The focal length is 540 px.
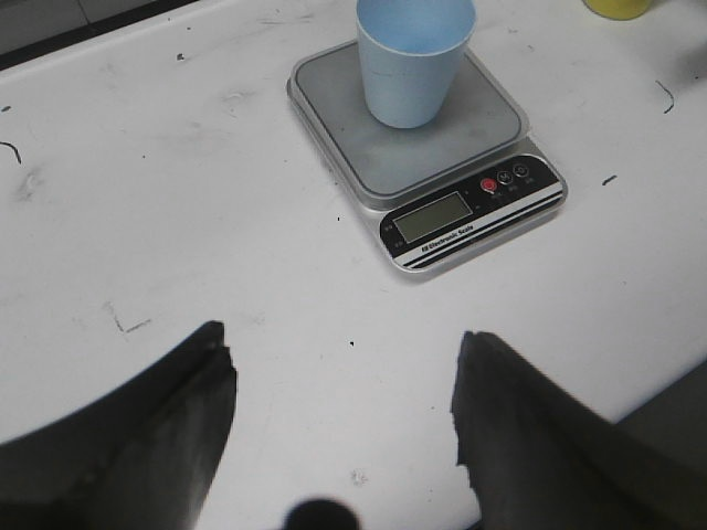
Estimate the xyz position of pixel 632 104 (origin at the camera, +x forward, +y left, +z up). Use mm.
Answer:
(463, -235, 115)

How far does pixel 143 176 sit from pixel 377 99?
0.19m

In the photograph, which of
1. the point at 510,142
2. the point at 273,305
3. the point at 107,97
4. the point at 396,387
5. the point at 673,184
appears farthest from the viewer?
the point at 107,97

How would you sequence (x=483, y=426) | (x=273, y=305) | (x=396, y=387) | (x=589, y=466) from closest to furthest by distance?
1. (x=589, y=466)
2. (x=483, y=426)
3. (x=396, y=387)
4. (x=273, y=305)

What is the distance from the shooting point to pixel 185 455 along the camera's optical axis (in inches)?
3.62

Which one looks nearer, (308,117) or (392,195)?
(392,195)

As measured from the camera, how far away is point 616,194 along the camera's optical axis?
16.50 inches

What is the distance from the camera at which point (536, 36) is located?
0.50m

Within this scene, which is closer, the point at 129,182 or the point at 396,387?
the point at 396,387

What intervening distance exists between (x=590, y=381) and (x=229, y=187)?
289mm

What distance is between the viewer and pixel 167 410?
3.29 inches

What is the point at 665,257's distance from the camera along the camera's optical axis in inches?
15.49

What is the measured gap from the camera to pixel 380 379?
0.35 meters

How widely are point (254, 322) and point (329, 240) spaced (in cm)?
8.1

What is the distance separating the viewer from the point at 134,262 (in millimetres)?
386

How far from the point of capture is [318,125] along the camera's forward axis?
0.40 meters

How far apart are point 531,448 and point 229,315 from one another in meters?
0.31

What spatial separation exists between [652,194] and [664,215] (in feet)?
0.06

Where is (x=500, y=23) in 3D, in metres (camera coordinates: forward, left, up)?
(0.507, -0.136, 0.202)

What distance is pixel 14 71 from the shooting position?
47.0 centimetres

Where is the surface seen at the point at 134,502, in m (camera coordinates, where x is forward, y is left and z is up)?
(0.074, 0.030, -0.036)

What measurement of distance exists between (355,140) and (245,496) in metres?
0.24

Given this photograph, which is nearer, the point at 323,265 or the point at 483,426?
the point at 483,426
